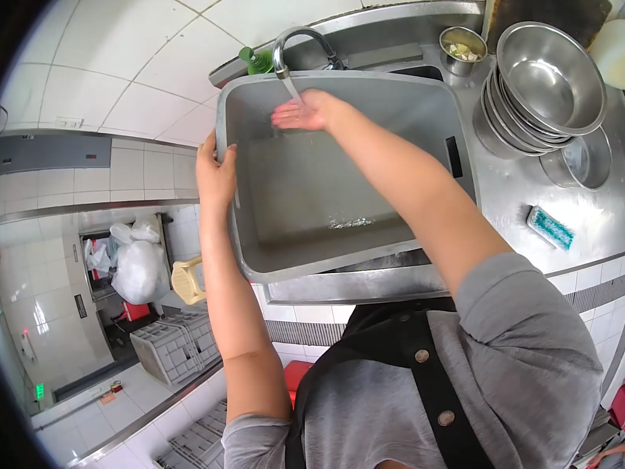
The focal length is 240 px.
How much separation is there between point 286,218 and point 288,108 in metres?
0.325

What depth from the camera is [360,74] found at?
39.0 cm

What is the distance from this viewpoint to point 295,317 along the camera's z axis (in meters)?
1.767

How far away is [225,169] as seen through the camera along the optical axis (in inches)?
13.35

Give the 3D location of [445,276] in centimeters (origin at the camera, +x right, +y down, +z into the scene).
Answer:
(14.0, 4.5, 22.4)

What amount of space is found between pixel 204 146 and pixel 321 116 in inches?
8.18

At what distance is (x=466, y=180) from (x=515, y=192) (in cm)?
14.4

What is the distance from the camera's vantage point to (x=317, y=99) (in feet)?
1.279

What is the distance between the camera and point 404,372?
220mm

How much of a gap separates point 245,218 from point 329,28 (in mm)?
546

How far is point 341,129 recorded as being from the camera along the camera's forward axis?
36.8 centimetres

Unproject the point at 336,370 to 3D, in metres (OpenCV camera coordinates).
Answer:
(0.027, 0.177, 0.279)

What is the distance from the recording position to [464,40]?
13.75 inches

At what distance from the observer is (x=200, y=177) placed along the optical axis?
0.333 m

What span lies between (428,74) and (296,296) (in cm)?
74.1

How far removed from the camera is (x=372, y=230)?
2.197 ft

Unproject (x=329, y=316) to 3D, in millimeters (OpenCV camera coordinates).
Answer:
(116, 591, 1667)
